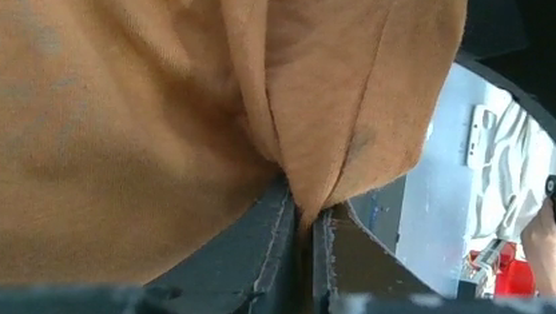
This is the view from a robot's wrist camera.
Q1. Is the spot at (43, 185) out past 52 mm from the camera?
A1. yes

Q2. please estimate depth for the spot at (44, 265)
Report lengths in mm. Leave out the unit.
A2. 132

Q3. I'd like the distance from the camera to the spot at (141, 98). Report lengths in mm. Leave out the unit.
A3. 141

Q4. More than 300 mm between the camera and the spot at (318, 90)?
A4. no

